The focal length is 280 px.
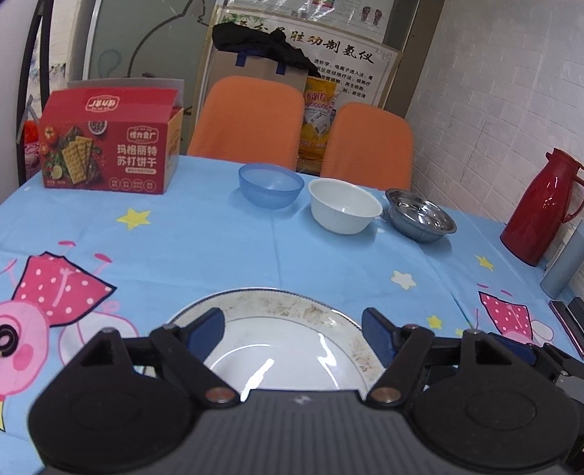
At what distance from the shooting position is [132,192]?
0.371 meters

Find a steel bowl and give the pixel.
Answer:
(420, 215)

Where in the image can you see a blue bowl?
[269, 185]

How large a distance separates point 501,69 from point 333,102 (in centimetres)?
83.2

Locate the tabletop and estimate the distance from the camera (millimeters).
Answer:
(220, 233), 342 millimeters

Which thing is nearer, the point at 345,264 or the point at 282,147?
the point at 345,264

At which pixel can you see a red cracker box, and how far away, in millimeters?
[110, 150], 326 millimeters

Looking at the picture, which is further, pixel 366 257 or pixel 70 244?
pixel 366 257

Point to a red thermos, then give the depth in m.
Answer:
(542,215), 0.471 m

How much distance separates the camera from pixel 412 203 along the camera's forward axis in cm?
50.3

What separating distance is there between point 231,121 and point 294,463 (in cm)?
96.3

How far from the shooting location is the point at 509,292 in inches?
15.27

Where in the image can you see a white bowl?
(345, 205)

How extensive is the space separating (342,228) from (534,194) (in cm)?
52.9

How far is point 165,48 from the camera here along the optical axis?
1090 mm

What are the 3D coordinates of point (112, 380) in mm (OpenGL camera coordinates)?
(-48, -37, -56)

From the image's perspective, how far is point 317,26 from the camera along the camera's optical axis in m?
1.081

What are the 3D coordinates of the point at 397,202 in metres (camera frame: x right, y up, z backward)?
(0.193, 0.065, -0.495)

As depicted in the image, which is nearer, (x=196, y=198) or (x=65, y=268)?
(x=65, y=268)

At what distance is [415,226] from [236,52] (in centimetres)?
103.3

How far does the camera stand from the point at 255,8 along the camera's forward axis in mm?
1006

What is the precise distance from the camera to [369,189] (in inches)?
23.14

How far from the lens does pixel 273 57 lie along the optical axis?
3.321ft
